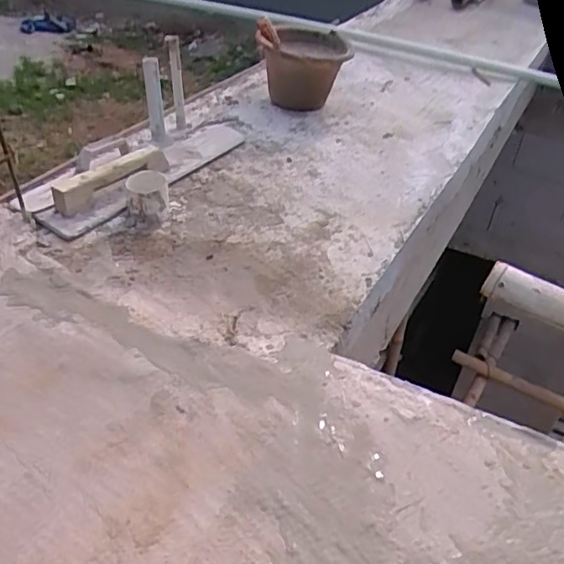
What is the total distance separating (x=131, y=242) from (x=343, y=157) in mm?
575

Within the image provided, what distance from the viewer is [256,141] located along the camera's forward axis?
1362 millimetres

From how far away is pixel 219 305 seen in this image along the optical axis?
91.0 cm

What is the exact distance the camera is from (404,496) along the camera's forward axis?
25.59 inches

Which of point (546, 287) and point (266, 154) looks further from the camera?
point (266, 154)

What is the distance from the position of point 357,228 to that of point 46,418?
2.158ft

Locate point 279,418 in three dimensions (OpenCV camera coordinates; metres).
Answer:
(-0.004, 0.173, 0.724)

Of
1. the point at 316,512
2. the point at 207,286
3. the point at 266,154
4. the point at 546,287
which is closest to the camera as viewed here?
the point at 316,512

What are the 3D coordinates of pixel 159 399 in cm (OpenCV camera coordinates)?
(-15.8, 15.1, 73.8)

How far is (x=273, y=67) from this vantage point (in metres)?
1.402

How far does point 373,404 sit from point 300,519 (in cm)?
19.2

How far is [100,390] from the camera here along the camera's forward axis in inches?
29.58

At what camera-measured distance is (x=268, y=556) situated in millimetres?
592

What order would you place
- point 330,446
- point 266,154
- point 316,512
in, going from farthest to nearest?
point 266,154
point 330,446
point 316,512

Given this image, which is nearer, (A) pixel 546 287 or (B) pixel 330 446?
(B) pixel 330 446

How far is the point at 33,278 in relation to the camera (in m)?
0.912

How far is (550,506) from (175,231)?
748mm

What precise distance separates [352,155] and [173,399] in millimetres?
830

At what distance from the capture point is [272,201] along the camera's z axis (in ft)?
3.853

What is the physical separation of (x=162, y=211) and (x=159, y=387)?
0.440 meters

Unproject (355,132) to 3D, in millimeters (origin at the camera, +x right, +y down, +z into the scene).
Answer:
(186, -380, 1449)

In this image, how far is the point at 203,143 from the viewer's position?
129.5 cm

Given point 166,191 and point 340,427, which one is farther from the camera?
point 166,191
